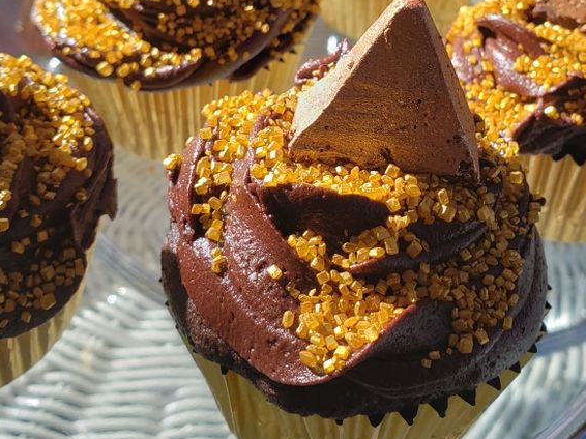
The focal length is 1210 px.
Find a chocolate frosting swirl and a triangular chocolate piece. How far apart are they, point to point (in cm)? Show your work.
Chocolate frosting swirl: pixel (339, 218), depth ≈ 24.0 cm
Triangular chocolate piece: pixel (389, 101), depth ≈ 23.6 cm
Gap in the image plane ≈ 2.5 cm
Depth gap = 24.0 - 23.6 = 0.4 cm
Distance = sqrt(gap in the image plane^2 + depth gap^2) = sqrt(2.5^2 + 0.4^2) = 2.5 cm
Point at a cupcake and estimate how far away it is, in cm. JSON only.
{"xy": [353, 261], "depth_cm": 23.7}
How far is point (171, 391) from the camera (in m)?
0.28
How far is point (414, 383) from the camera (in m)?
0.23
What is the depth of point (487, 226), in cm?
24.9
